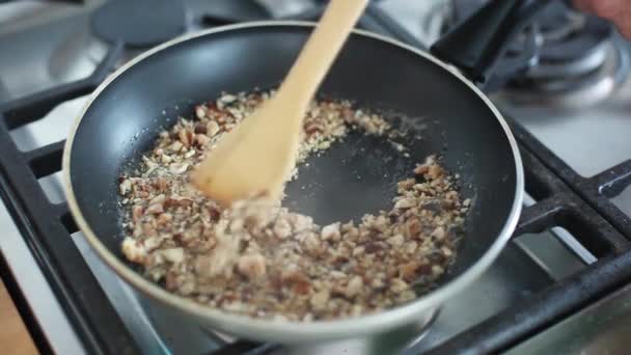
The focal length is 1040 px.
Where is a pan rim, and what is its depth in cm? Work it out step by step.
Pixel: (318, 326)
Opposite edges: (69, 205), (501, 248)
Span in the image = √((501 − 69)² + (248 − 205)²) = 434 px
Real span ≈ 19.6 cm
Distance = focal length × real span ÷ span in the image = 1040 × 19.6 ÷ 434 = 47.0 cm
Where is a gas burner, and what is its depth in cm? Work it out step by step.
Pixel: (572, 83)
Opposite edges: (498, 98), (628, 67)
Span in the image = √((628 − 498)² + (98 − 67)²) = 134 px
Real span ≈ 8.7 cm
Distance = focal length × real span ÷ span in the image = 1040 × 8.7 ÷ 134 = 67.5 cm
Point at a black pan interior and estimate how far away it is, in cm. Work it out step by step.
Pixel: (326, 174)
Opposite edges: (86, 112), (506, 143)
Span in the image = √((506 − 86)² + (143 − 112)²) = 421 px
Real span ≈ 24.8 cm
Distance = focal length × real span ÷ span in the image = 1040 × 24.8 ÷ 421 = 61.3 cm
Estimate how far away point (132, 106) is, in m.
0.61
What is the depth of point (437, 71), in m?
0.62
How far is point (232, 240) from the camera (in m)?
0.53
